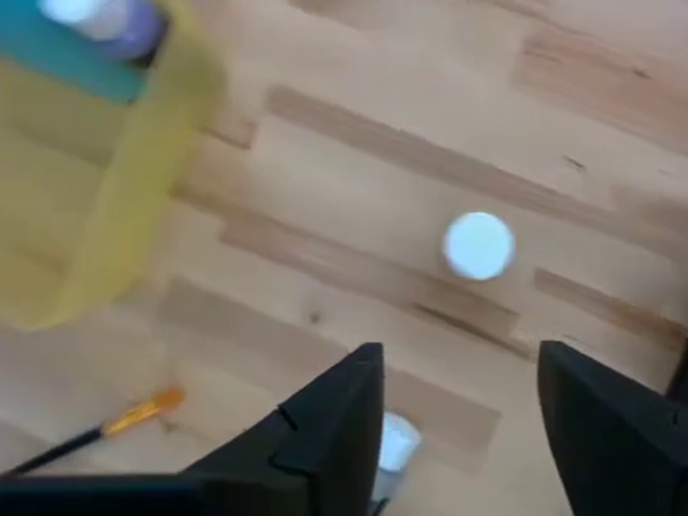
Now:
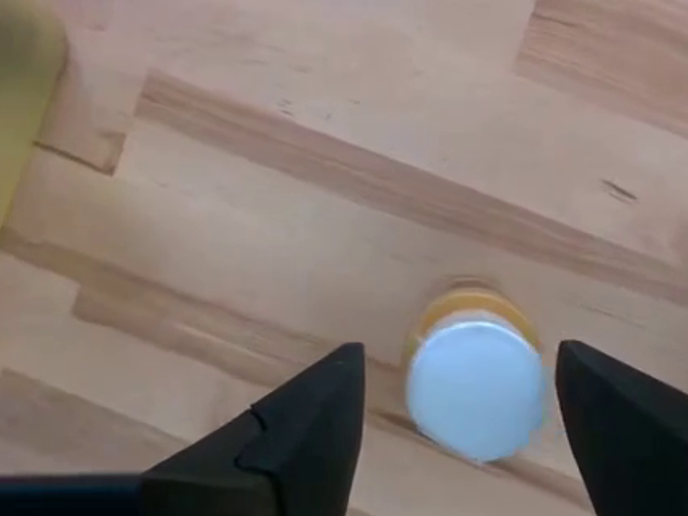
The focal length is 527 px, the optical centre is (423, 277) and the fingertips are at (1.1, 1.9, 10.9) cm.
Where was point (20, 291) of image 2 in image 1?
[186, 224]
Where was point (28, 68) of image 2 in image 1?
[206, 82]
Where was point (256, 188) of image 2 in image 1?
[341, 159]
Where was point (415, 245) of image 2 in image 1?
[442, 196]
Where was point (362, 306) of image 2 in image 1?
[406, 233]
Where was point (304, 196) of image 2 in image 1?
[372, 165]
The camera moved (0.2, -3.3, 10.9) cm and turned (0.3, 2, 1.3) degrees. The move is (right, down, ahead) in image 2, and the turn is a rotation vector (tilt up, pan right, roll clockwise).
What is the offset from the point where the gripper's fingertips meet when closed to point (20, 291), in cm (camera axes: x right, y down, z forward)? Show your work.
Match in image 1: (186, 224)
Lens distortion: small
With the camera's turn undone = (186, 224) rotated by (-0.3, -2, -1.3) degrees = (163, 232)
Parallax in x = 163 - 20 = 143 px
Pixels from centre = 163 - 423 = -260 px
Depth = (focal length · move right - pixels from centre · move ahead) / parallax = (527 · 0.2 - (-260) · 10.9) / 143 = (105.4 - (-2834)) / 143 = 2939.4 / 143 = 20.6 cm
Right of the camera ≈ -16.0 cm
Down from the camera ≈ 0.6 cm
Offset = (right, down, depth) - fingertips = (-16.0, 0.6, 20.6) - (1.1, 1.9, 10.9) = (-17.1, -1.3, 9.7) cm
Between the fingers? no
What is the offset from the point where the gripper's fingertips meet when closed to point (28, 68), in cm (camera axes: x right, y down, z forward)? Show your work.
Match in image 1: (206, 82)
Lens distortion: small
With the camera's turn undone = (206, 82) rotated by (-0.3, -2, -1.3) degrees = (180, 87)
Parallax in x = 180 - 28 = 152 px
Pixels from centre = 180 - 423 = -243 px
Depth = (focal length · move right - pixels from centre · move ahead) / parallax = (527 · 0.2 - (-243) · 10.9) / 152 = (105.4 - (-2648.7)) / 152 = 2754.1 / 152 = 18.1 cm
Right of the camera ≈ -13.8 cm
Down from the camera ≈ -7.4 cm
Offset = (right, down, depth) - fingertips = (-13.8, -7.4, 18.1) - (1.1, 1.9, 10.9) = (-14.9, -9.3, 7.2) cm
Between the fingers? no
